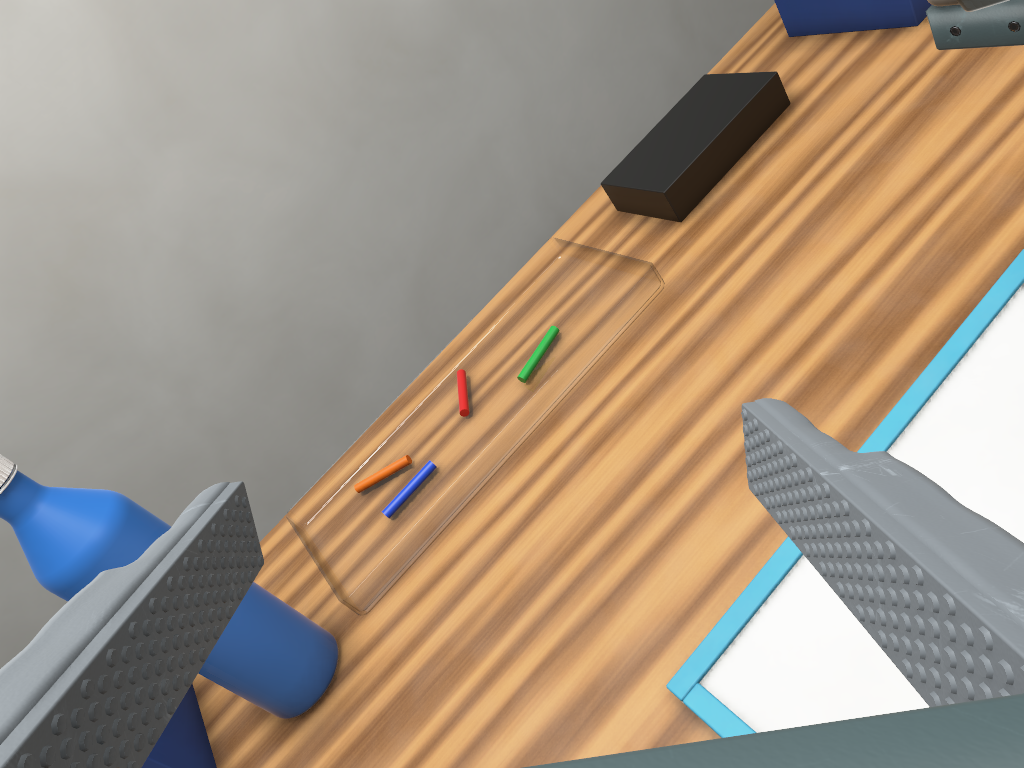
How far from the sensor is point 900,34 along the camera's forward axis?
972mm

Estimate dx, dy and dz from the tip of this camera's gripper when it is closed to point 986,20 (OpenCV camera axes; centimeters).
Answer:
(19.3, -17.1, 10.9)

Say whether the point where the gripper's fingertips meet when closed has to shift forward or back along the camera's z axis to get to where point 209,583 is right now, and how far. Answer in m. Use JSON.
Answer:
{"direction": "back", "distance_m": 0.032}

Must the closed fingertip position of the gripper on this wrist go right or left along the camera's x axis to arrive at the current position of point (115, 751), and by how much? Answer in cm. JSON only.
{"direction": "left", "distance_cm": 6.1}

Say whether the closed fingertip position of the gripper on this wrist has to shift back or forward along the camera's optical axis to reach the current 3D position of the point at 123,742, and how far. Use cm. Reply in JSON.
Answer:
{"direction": "back", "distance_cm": 7.5}

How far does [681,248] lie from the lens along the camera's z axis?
94.0 cm

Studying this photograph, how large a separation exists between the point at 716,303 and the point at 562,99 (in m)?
1.369

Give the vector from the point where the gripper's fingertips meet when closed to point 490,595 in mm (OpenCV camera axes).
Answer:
(-17, 174, 544)

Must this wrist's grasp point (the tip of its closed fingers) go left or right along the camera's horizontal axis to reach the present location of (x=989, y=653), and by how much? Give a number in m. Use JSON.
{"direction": "right", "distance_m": 0.065}

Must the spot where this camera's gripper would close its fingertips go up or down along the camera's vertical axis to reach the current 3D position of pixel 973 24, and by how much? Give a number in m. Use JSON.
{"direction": "up", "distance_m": 0.172}

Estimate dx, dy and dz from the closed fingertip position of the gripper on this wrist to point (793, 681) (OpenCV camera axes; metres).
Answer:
(0.193, 0.174, 0.326)

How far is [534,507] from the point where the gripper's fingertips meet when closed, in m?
0.597

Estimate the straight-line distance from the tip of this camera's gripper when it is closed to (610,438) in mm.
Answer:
600

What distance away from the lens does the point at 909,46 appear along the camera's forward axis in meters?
0.945

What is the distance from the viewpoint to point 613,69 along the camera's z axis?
2092 millimetres

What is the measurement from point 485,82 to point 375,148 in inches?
12.83

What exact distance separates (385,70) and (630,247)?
3.447 ft

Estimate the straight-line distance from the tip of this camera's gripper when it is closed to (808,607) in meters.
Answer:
0.433

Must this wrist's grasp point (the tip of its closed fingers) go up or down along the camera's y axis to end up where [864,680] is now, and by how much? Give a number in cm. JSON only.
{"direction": "down", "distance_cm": 16.4}

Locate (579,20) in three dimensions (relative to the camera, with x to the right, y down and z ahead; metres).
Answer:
(0.171, -0.919, 2.001)
